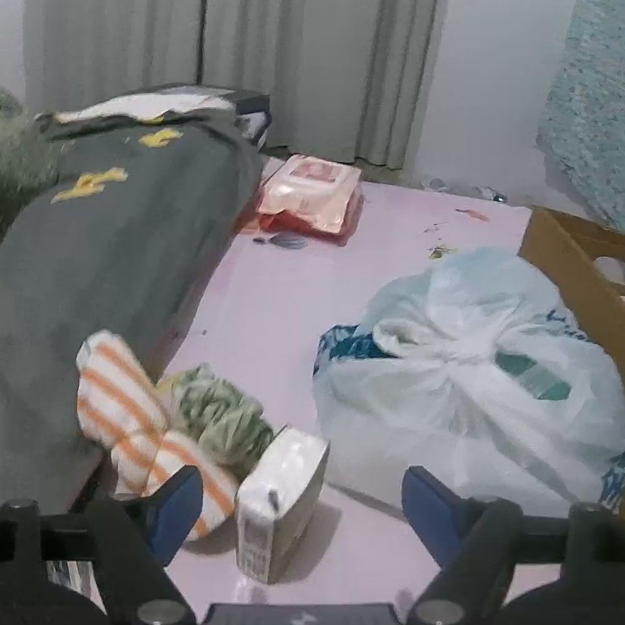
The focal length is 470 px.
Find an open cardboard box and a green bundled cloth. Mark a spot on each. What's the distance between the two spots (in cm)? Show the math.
Open cardboard box: pixel (588, 287), depth: about 34.6 cm
Green bundled cloth: pixel (225, 417), depth: about 22.5 cm
Offset in the image plane: about 29.6 cm
Depth offset = 34.6 - 22.5 = 12.1 cm
Distance = sqrt(offset in the image plane^2 + depth offset^2) = sqrt(29.6^2 + 12.1^2) = 32.0 cm
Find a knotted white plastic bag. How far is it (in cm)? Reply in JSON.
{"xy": [467, 376], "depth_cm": 26.7}
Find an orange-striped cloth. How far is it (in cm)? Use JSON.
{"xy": [126, 420], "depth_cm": 23.3}
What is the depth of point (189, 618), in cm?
6.0
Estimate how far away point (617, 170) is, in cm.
127.6
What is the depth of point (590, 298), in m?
0.34
